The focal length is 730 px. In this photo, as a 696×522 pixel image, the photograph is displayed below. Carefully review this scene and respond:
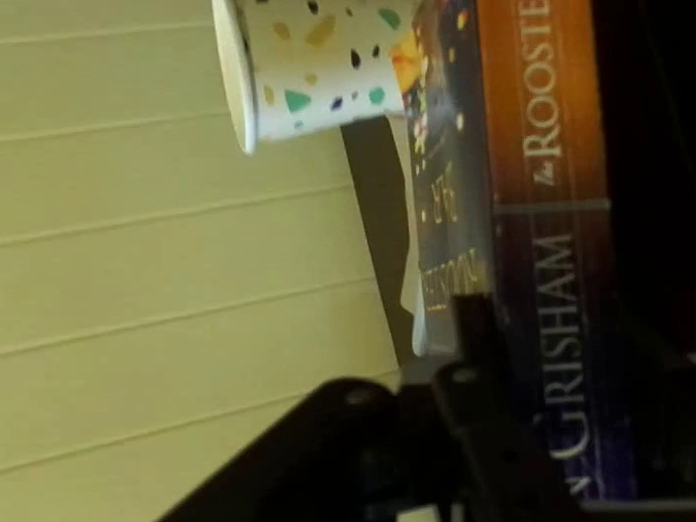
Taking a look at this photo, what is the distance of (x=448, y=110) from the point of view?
0.173 m

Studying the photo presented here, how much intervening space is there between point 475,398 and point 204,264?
502mm

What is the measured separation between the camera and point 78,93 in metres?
0.608

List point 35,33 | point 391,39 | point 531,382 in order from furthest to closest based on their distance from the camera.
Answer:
point 35,33 → point 391,39 → point 531,382

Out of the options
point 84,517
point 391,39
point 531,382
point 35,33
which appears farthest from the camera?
point 35,33

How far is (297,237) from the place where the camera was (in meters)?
0.620

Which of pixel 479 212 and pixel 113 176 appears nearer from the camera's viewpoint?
pixel 479 212

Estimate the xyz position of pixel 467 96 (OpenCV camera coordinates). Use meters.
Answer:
(0.026, -0.036, 0.157)

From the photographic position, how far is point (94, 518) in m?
0.549

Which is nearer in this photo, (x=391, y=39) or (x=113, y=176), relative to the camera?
(x=391, y=39)

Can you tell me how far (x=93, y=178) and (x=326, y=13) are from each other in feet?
1.050

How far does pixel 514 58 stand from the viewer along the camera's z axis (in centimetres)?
14.7

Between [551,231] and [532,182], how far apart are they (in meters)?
0.011

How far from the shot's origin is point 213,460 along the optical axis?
572 millimetres

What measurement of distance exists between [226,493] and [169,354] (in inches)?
19.74

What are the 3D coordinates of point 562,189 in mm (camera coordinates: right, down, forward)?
(43, -15, 144)

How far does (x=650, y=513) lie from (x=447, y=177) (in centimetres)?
10.6

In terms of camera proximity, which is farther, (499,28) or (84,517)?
(84,517)

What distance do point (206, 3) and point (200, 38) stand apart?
3.4 cm

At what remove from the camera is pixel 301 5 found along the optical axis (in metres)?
0.344

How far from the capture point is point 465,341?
147 mm

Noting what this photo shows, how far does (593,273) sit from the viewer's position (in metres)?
0.141

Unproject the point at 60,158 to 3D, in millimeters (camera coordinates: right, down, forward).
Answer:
(-225, -81, 595)
